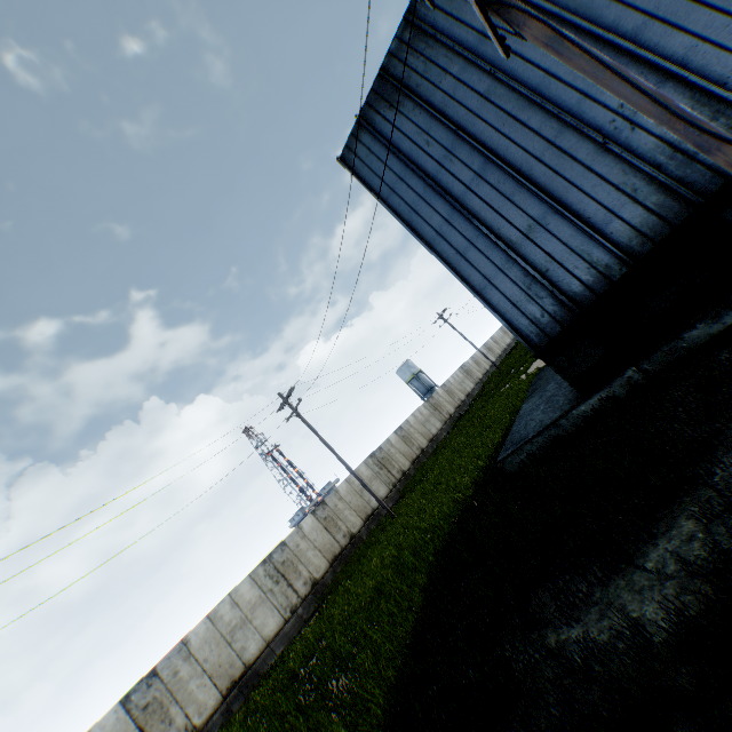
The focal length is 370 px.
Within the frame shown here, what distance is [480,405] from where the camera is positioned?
1131 inches

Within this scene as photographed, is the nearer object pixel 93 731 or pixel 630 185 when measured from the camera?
pixel 630 185

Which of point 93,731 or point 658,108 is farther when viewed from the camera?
point 93,731

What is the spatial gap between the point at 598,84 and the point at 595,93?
587 centimetres

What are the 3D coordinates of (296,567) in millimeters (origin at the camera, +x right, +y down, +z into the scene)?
(-3722, 10859, 19688)

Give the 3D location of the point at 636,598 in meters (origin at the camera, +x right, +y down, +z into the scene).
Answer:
(3.14, 2.71, 4.25)

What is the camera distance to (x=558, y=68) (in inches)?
332

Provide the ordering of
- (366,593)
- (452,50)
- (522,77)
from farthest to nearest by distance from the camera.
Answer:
1. (366,593)
2. (452,50)
3. (522,77)

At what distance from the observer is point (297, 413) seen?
2117 cm

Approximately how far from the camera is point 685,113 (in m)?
3.51

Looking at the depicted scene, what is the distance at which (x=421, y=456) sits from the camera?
30.7 metres

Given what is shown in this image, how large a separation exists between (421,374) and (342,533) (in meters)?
54.6

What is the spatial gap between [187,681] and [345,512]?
1107 cm

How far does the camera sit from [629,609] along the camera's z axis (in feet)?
13.9

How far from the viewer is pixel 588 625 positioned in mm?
4508

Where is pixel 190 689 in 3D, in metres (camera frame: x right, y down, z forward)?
(-6.98, 12.85, 14.55)

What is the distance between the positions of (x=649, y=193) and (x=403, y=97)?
24.5 feet

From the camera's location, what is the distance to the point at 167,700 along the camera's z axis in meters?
14.0

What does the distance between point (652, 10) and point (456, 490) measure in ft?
44.5

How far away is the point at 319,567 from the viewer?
20.3 m

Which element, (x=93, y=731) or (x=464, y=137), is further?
(x=93, y=731)

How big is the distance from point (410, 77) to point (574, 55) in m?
8.99

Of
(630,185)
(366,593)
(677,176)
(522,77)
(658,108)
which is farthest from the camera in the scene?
(366,593)
